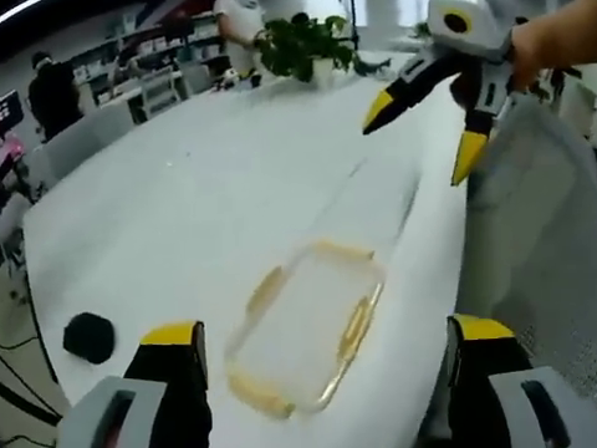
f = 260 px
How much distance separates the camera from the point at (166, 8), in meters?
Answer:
Looks like 3.447 meters.
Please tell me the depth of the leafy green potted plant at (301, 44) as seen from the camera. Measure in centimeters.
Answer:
The leafy green potted plant at (301, 44) sits about 72.4 centimeters away.
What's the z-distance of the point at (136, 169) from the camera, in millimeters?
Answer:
Estimated at 585 millimeters.
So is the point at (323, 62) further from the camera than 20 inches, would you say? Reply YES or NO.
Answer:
YES
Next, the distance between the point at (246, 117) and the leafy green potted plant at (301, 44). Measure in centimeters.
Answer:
32.1 centimeters
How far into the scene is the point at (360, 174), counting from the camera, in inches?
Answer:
About 16.6 inches.
